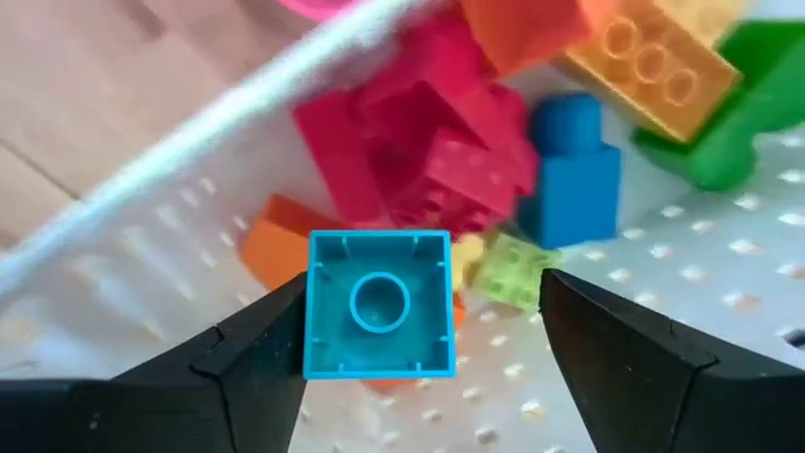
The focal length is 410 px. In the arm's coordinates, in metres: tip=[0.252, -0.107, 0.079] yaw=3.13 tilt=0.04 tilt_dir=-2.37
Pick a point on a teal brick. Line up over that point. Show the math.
Teal brick: pixel (376, 302)
Where the gripper would land: (440, 295)
Offset right in the picture ~ -0.016 m
Offset up in the picture ~ 0.004 m
Picture right, in the arm's axes = (cos(yaw), sin(yaw)) = (cos(3.13), sin(3.13)) = (-1.000, 0.012)
Picture up, in the arm's axes = (-sin(yaw), cos(yaw)) = (-0.012, -1.000)
Move = offset right * picture right + offset up * picture up = -0.016 * (-1.000, 0.012) + 0.004 * (-0.012, -1.000) = (0.016, -0.004) m
Goal = tip + move = (0.252, -0.107) + (0.016, -0.004) = (0.268, -0.111) m
Length of the move = sqrt(0.016**2 + (-0.004)**2) = 0.016 m
Lined up to begin with (within 0.02 m)? 0.016 < 0.02, so yes
